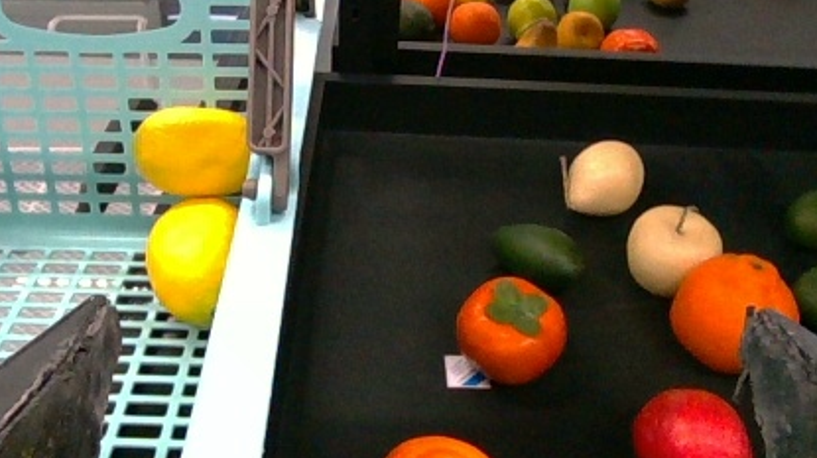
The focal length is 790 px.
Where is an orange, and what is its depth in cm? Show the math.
Location: (725, 287)
Opposite edges: (686, 346), (775, 266)
Apparent size = √((775 − 686)² + (346 − 266)²) = 120 px
Actual size ≈ 9.6 cm
Distance from the camera = focal length × actual size ÷ apparent size = 790 × 9.6 ÷ 120 = 63.2 cm
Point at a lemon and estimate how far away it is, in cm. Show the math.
Location: (188, 244)
Opposite edges: (172, 314), (199, 199)
Apparent size = √((199 − 172)² + (314 − 199)²) = 118 px
Actual size ≈ 6.5 cm
Distance from the camera = focal length × actual size ÷ apparent size = 790 × 6.5 ÷ 118 = 43.5 cm
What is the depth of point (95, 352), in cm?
9.2
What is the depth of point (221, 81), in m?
0.48
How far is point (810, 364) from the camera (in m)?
0.09
